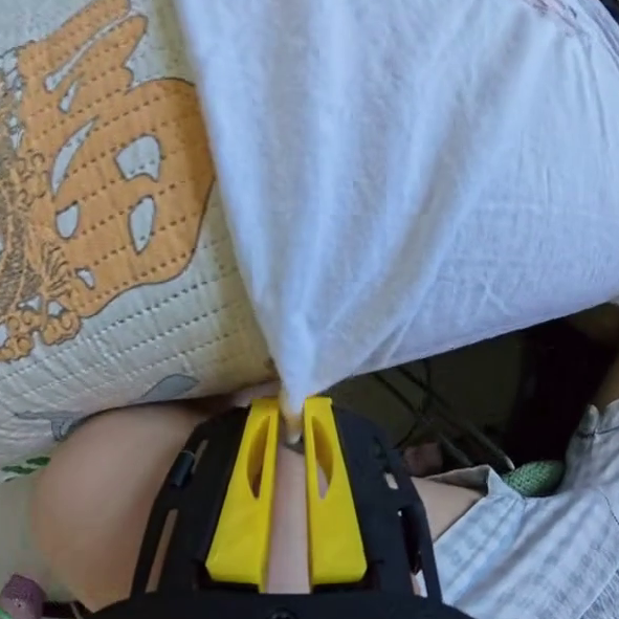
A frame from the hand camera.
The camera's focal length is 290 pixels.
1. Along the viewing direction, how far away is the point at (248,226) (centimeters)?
It's 10.6 cm away.
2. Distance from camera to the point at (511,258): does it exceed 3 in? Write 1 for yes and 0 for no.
1
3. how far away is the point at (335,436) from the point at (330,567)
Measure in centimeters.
Around 4.5 cm, point to point.
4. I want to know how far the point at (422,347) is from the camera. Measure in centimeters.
It's 16.4 cm away.
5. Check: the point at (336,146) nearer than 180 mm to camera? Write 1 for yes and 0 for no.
1
